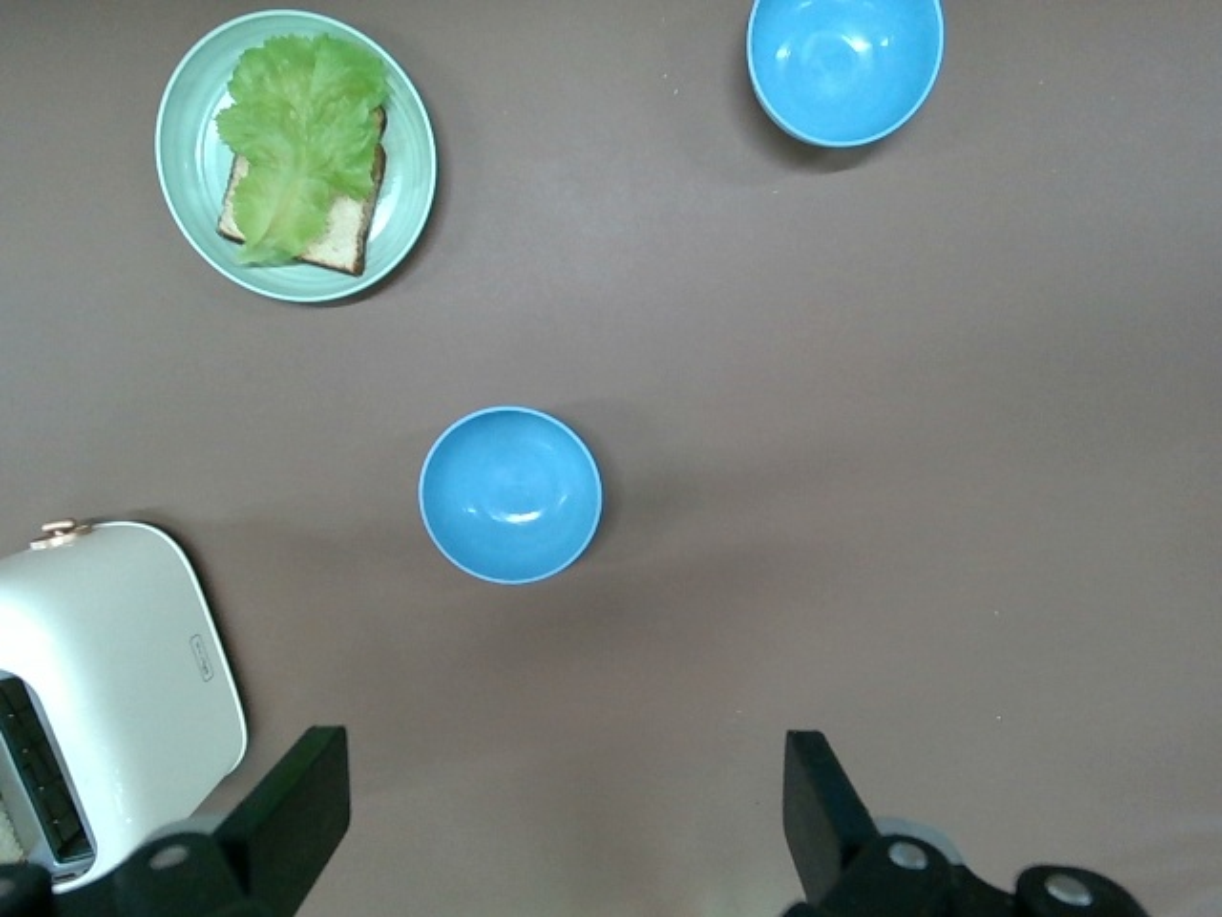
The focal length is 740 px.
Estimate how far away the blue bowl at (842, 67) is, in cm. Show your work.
Actual span ~ 12.9 cm
Edges: (751, 73), (936, 73)
Span in the image = 936 - 751 = 185 px
Distance = focal length * actual span / span in the image = 740 * 12.9 / 185 = 51.6 cm
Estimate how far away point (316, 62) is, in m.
0.523
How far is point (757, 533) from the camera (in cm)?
61.5
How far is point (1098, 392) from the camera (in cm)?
60.1
